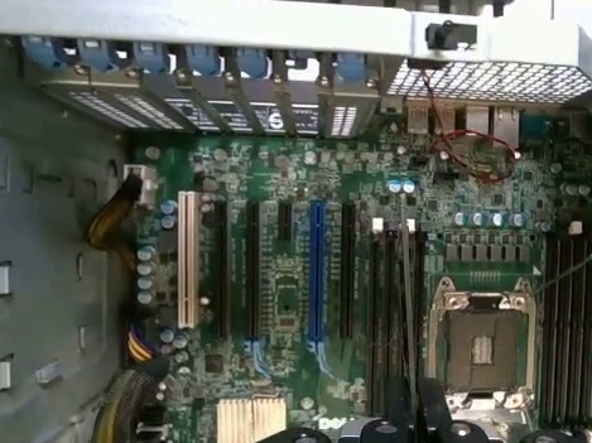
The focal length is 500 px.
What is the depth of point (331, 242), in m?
0.34
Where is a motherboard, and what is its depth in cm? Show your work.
Pixel: (313, 270)
Opposite edges: (139, 306), (543, 286)
Apparent size = sqrt((543 - 139)^2 + (306 - 286)^2) = 404 px
Real size: about 27.5 cm
Distance from the camera = focal length * real size / apparent size = 500 * 27.5 / 404 = 34.0 cm
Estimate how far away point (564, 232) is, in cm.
35.0
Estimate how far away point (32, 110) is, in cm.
21.5
